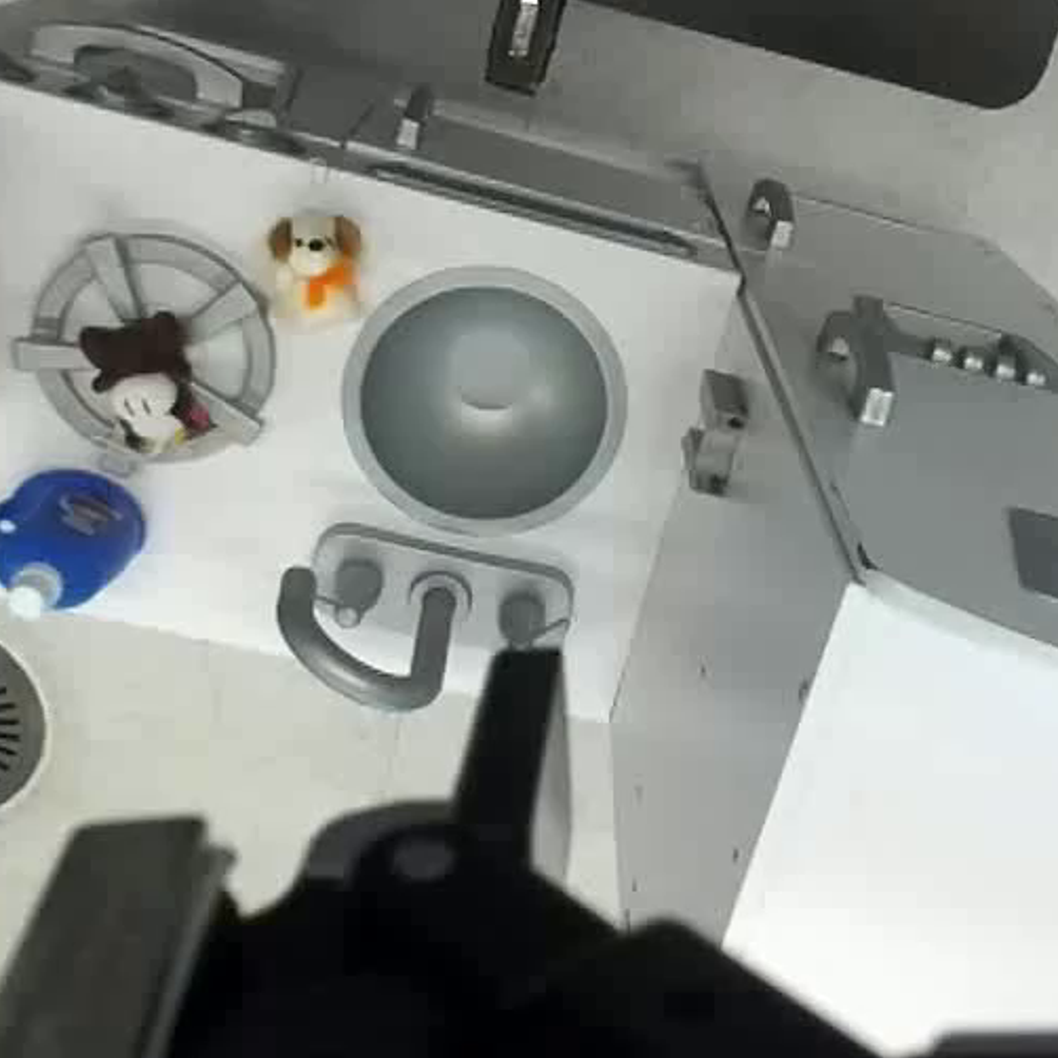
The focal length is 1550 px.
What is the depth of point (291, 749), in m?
1.47
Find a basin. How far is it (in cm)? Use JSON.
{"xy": [483, 399], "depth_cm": 91.4}
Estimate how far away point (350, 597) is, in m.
0.90
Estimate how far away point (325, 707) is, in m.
1.45
